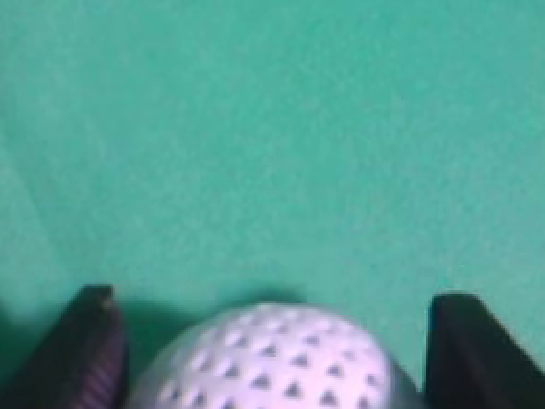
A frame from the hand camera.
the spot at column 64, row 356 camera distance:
10.0 cm
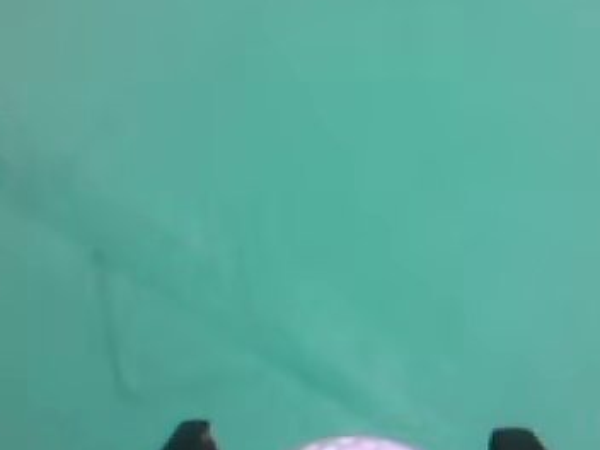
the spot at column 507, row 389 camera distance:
19.4 cm
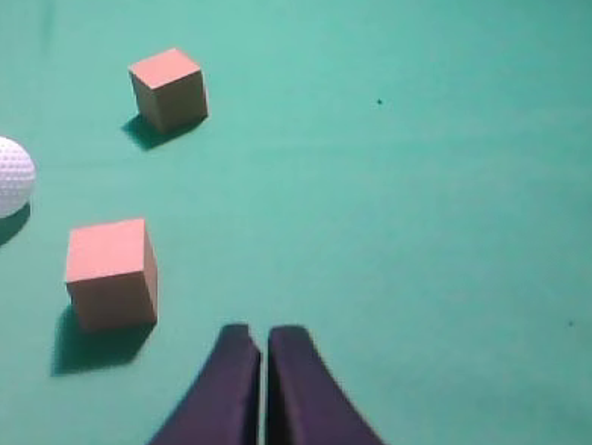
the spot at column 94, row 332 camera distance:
30.5 cm
